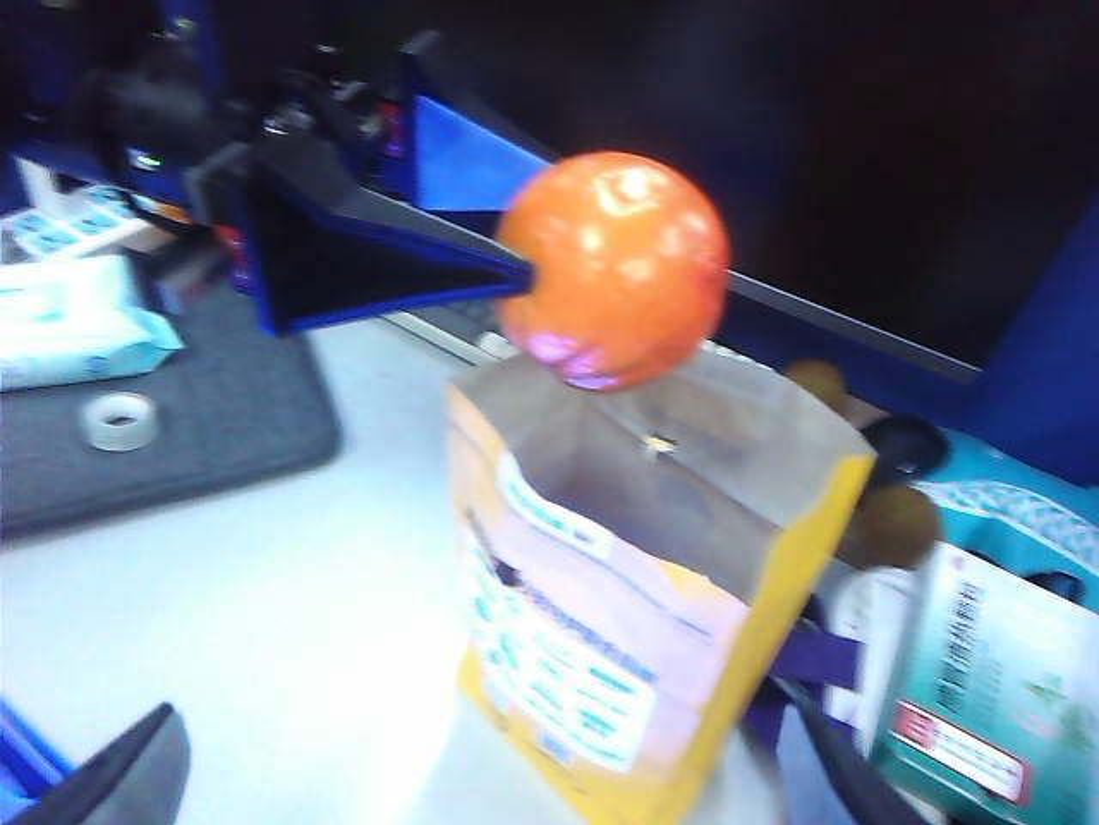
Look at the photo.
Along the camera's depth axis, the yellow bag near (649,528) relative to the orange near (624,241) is farther.
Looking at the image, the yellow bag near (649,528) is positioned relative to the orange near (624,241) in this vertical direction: down.
